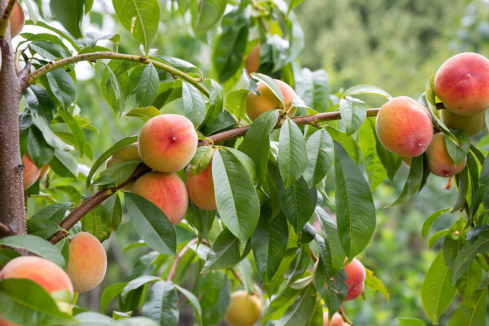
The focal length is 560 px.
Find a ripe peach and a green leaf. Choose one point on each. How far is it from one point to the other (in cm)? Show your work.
Ripe peach: pixel (404, 127), depth: about 61.4 cm
Green leaf: pixel (352, 204), depth: about 61.4 cm
Gap in the image plane: about 10.2 cm
Depth gap = 61.4 - 61.4 = 0.0 cm
Straight-line distance = sqrt(gap in the image plane^2 + depth gap^2) = sqrt(10.2^2 + 0.0^2) = 10.2 cm
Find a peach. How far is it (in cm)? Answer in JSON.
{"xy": [86, 262], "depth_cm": 57.7}
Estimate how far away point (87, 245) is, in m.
0.585
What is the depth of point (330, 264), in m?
0.681
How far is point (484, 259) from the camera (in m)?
0.722
